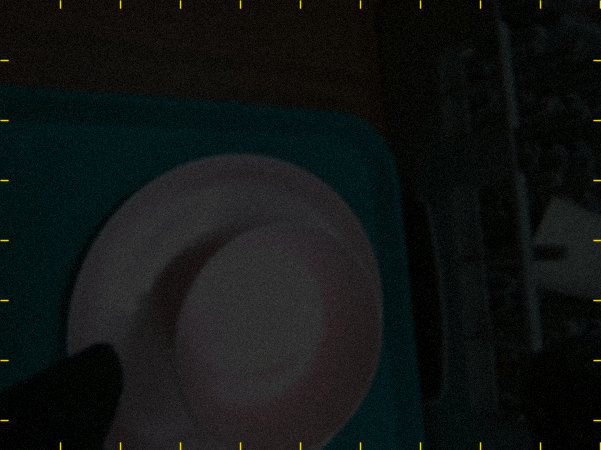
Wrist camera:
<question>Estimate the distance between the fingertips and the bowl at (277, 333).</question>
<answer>approx. 17.1 centimetres</answer>
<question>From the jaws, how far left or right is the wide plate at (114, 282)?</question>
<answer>10.3 centimetres left</answer>
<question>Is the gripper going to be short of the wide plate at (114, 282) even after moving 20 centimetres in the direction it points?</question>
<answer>no</answer>
